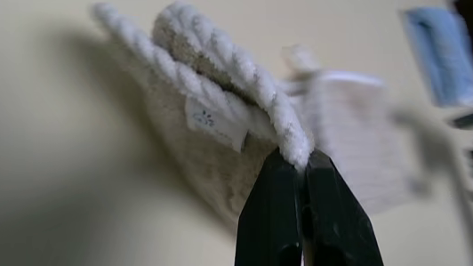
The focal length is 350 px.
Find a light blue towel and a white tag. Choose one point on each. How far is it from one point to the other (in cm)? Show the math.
Light blue towel: at (436, 29), depth ≈ 54.9 cm
White tag: at (228, 133), depth ≈ 13.5 cm
Offset in the image plane ≈ 32.3 cm
Depth offset = 54.9 - 13.5 = 41.4 cm
Total distance = √(offset in the image plane² + depth offset²) = √(32.3² + 41.4²) = 52.5 cm
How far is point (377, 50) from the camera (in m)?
0.462
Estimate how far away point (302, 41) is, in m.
0.350
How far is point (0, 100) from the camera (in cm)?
16.7
